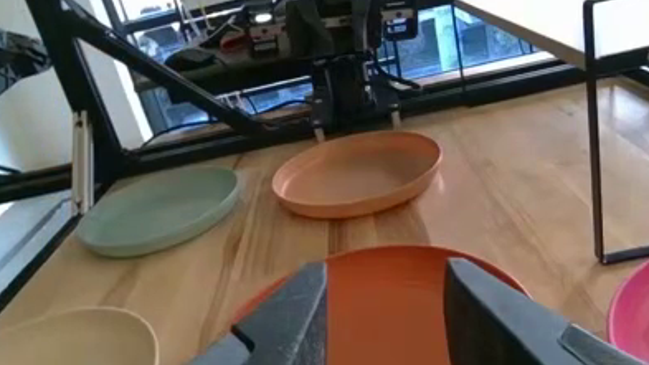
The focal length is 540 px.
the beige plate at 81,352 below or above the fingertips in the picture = below
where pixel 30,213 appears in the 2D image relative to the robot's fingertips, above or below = above
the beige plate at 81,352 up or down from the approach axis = down
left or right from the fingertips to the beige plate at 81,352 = left
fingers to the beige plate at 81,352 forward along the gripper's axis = 0.247 m
